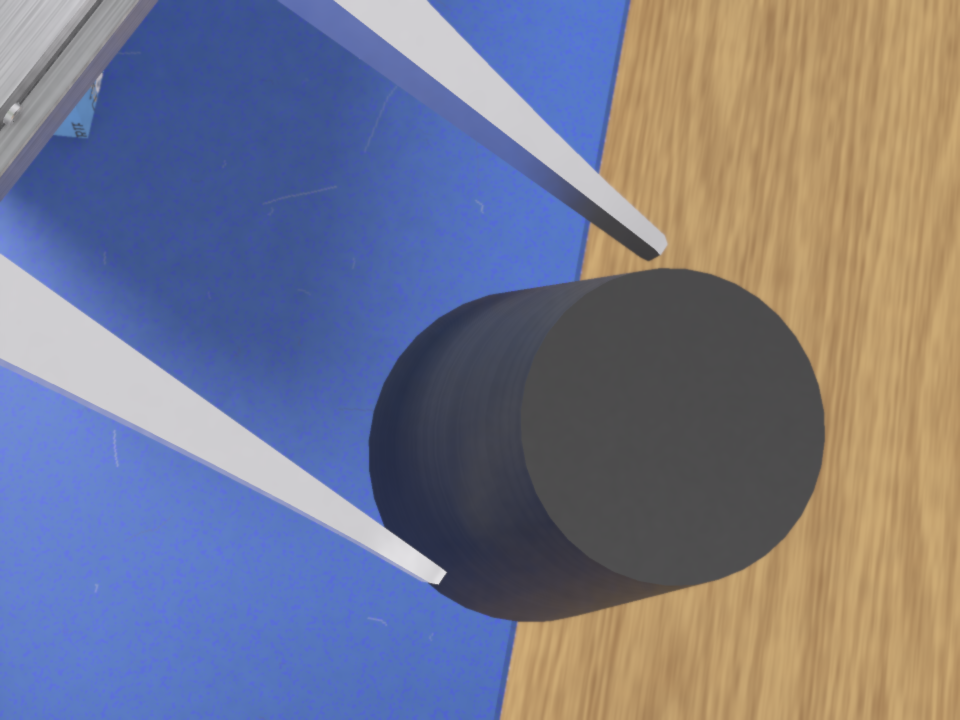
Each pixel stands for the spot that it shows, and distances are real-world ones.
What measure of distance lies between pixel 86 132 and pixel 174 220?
0.167 ft

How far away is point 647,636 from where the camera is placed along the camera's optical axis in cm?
152.5

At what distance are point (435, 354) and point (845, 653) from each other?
4.063ft

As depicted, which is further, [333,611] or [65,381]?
[333,611]

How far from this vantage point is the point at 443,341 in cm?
37.0

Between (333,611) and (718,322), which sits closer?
(718,322)

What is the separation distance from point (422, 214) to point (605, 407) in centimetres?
33.5

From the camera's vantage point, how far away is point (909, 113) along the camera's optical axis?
1767 mm

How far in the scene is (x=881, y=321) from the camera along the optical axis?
1664mm

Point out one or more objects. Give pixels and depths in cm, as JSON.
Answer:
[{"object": "cup", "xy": [597, 442], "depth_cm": 29.4}]

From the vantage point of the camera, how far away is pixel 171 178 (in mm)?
625

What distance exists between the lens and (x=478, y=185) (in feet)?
2.056

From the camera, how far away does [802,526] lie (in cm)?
157.3

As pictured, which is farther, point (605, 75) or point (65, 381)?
point (605, 75)

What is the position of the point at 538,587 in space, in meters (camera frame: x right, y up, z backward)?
(0.012, -0.047, -0.336)

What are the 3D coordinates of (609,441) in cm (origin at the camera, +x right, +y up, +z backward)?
(2.3, -1.5, -29.4)

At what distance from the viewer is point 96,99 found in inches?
25.09

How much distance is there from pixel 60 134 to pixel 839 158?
1.245m
